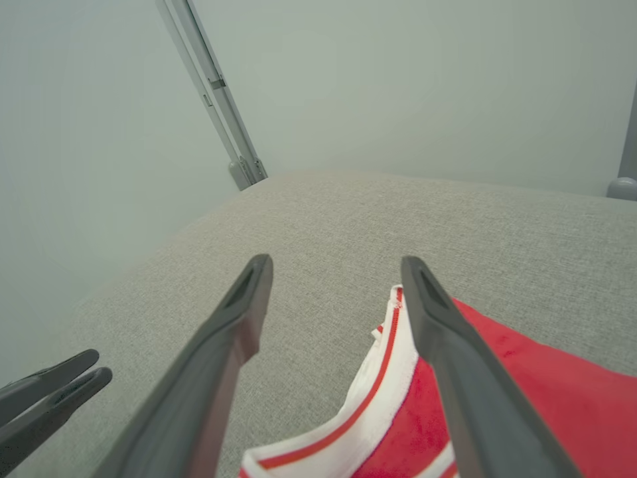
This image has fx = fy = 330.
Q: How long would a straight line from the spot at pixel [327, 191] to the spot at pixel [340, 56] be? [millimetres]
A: Approximately 326 millimetres.
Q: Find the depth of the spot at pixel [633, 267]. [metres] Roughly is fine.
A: Approximately 0.23 metres.
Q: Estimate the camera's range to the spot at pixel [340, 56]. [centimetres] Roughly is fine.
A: Approximately 64 centimetres.
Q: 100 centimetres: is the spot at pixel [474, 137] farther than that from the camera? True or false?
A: False.
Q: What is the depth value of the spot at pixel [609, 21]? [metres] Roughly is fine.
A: Approximately 0.39 metres.
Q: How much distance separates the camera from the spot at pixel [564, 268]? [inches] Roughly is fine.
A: Approximately 10 inches.
